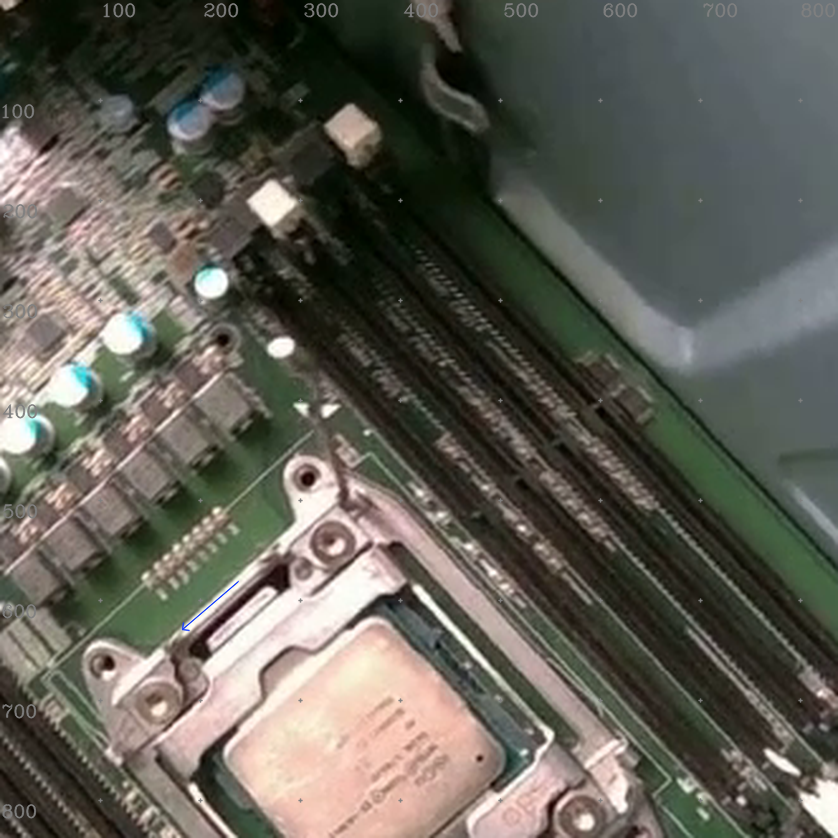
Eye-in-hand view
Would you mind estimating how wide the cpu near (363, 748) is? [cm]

Around 4.3cm across.

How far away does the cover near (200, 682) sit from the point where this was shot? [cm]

Close to 19.8cm.

